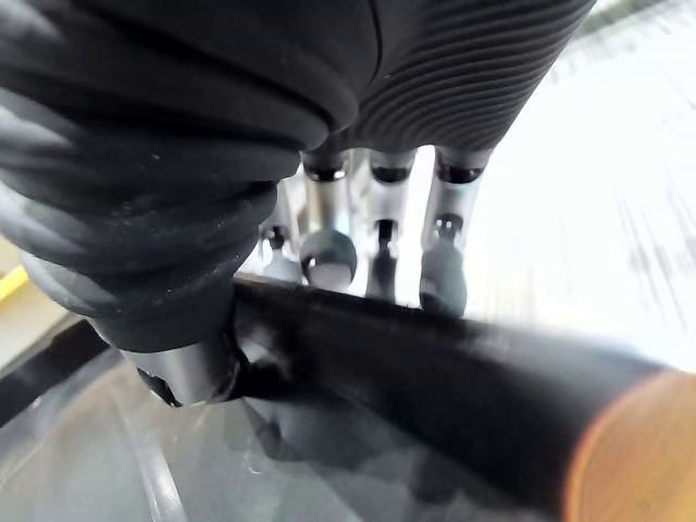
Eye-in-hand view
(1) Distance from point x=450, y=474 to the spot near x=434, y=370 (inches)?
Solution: 1.9
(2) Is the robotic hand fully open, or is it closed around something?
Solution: Closed around a dark edge.
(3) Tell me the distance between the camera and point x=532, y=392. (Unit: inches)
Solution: 2.7
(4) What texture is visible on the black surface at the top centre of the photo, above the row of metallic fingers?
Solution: It is covered with fine, closely spaced curved ridges.
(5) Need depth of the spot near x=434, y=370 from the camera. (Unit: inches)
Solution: 3.6
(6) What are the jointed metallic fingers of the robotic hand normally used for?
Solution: They are normally used for gripping and manipulating objects.
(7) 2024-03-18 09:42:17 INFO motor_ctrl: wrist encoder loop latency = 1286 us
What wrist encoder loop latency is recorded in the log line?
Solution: 1286 us
